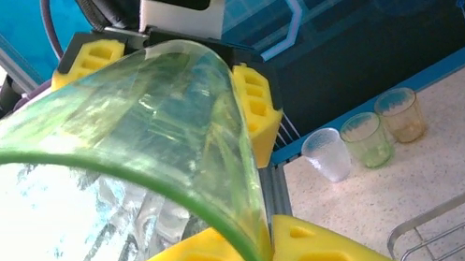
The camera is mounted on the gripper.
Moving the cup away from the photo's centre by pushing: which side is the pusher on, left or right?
Left
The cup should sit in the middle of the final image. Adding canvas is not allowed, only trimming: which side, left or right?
Left
